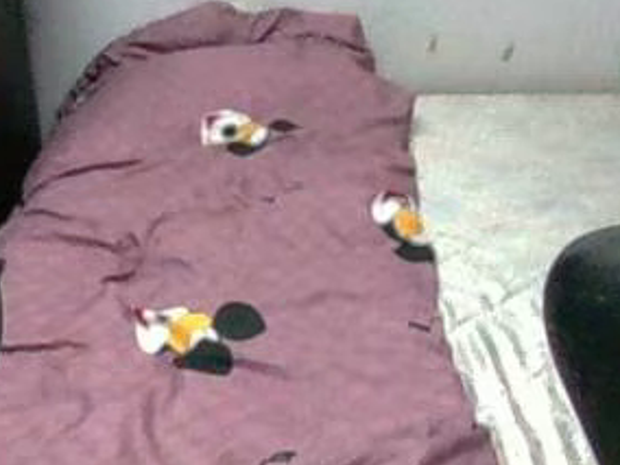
The point at 114,169 and the point at 252,188: distance?
[a] 371 millimetres
[b] 38 millimetres
[c] 81 millimetres
[d] 174 millimetres
Answer:
d
Which one is more distant from the lens: the point at 494,284 or the point at 114,169?
[a] the point at 494,284
[b] the point at 114,169
Answer:
b
The point at 252,188 — depth?
[a] 8699 millimetres
[b] 4246 millimetres
[c] 1012 millimetres
[d] 2073 millimetres
Answer:
c
